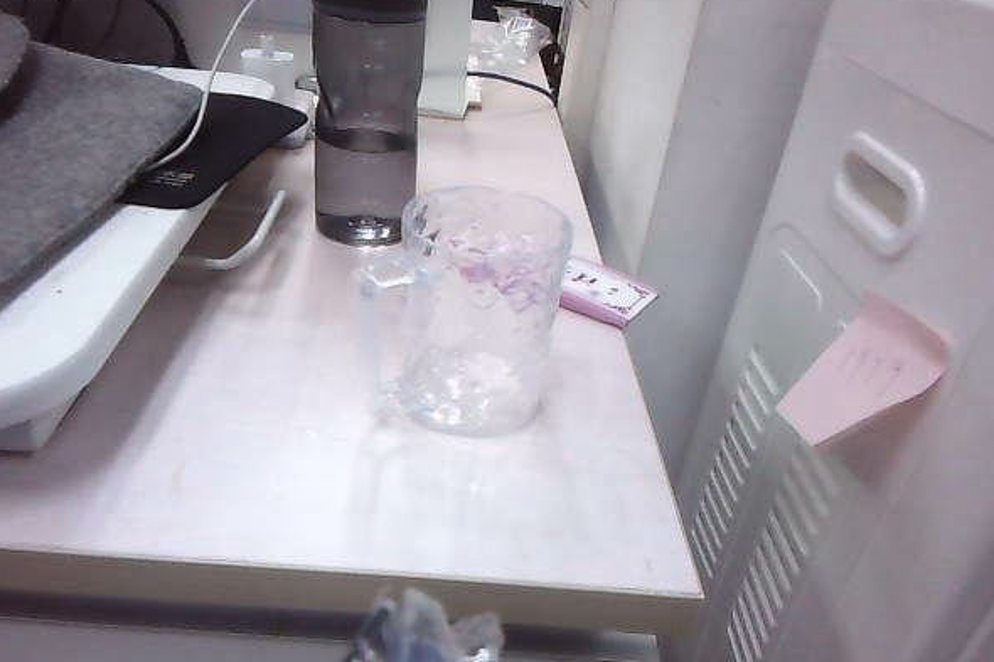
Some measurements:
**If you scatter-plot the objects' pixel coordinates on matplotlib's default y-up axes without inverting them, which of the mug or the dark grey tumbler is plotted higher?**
the mug

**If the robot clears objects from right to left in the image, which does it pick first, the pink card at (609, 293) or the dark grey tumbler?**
the pink card

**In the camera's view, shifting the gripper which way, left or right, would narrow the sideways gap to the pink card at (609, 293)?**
right

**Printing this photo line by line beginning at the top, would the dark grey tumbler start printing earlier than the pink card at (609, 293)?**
yes

